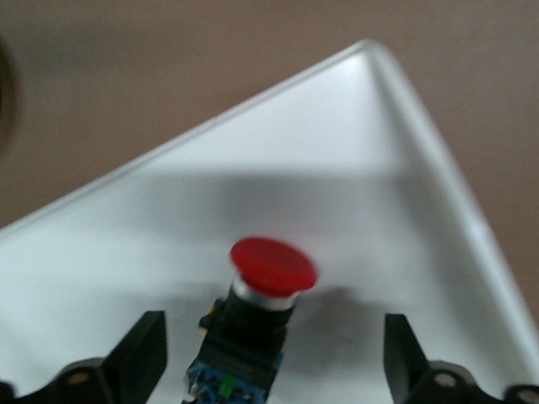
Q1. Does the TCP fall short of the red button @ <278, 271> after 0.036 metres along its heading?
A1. No

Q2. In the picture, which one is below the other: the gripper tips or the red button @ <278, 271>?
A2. The gripper tips

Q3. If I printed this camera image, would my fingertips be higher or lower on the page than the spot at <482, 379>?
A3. Higher

